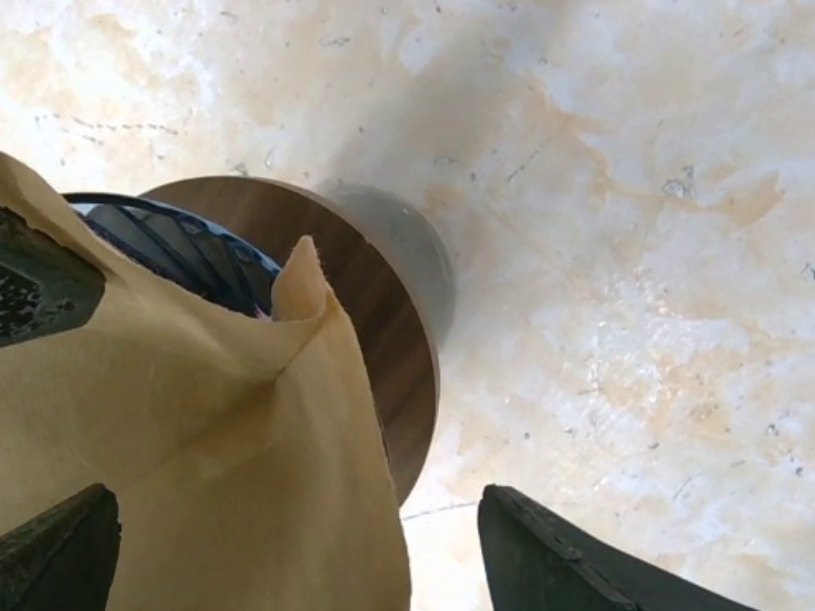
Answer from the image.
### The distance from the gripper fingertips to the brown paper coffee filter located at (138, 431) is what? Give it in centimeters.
3.6 cm

